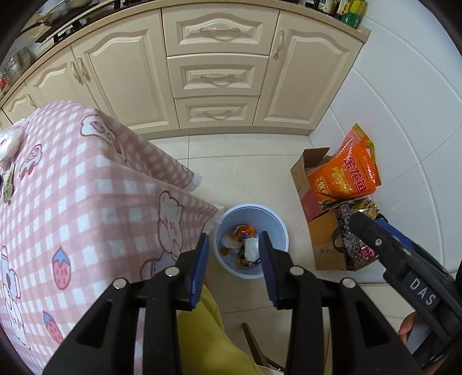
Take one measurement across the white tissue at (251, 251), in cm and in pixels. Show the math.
Actual span ≈ 10.4 cm
Endpoints: (251, 237), (252, 262)
Span in pixels = sqrt((252 - 251)^2 + (262 - 237)^2) = 25 px
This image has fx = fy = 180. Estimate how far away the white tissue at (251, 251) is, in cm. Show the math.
Distance = focal length * actual span / span in pixels = 180 * 10.4 / 25 = 74.9 cm
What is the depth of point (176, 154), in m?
0.948
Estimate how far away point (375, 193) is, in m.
0.576
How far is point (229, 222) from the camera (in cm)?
65.1
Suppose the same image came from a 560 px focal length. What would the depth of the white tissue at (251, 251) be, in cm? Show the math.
Distance = focal length * actual span / span in pixels = 560 * 10.4 / 25 = 233.0 cm
